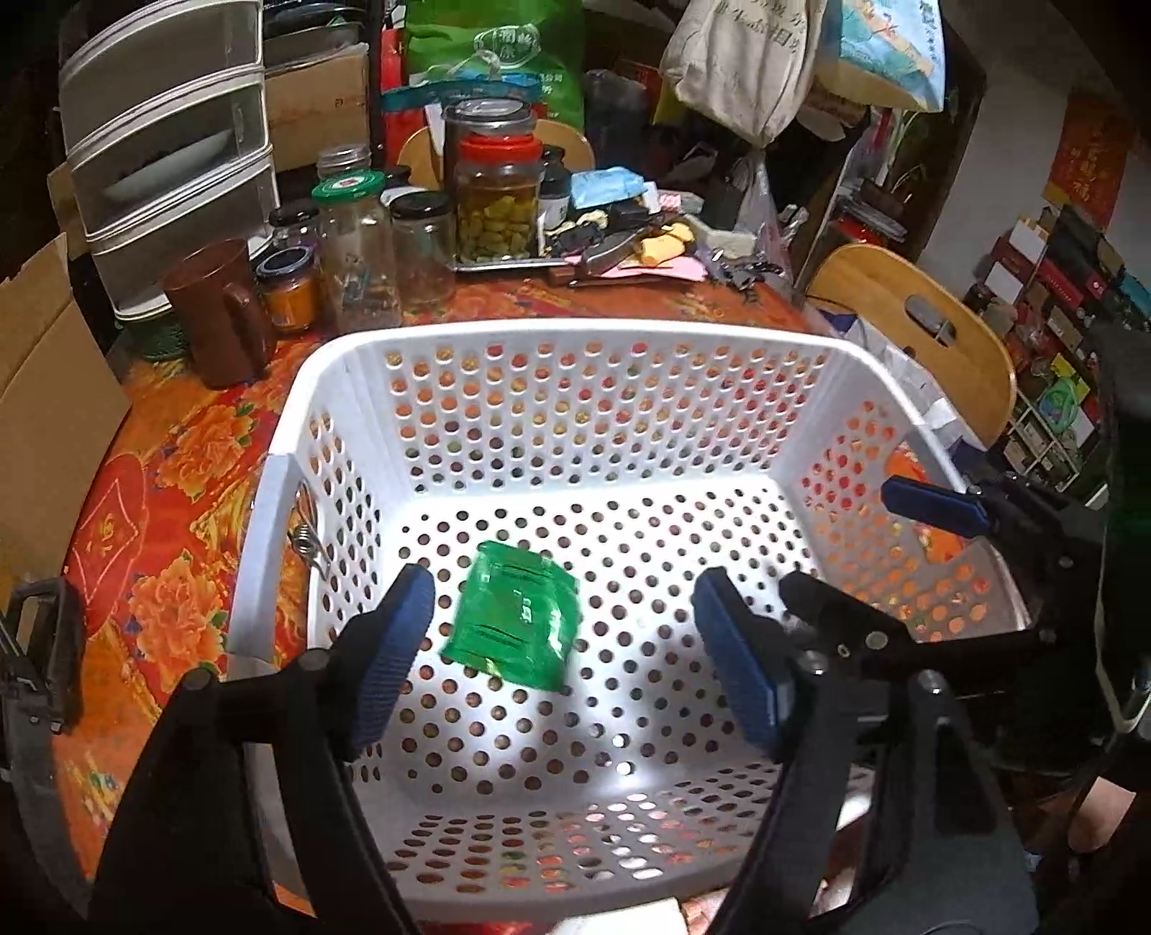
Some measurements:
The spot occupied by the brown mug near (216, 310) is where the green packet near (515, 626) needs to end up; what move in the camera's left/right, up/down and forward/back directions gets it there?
Left 25.4 centimeters; up 20.2 centimeters; forward 5.2 centimeters
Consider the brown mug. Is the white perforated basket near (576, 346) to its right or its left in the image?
Right
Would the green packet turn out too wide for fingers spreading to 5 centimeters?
Yes
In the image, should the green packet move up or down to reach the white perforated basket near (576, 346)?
Up
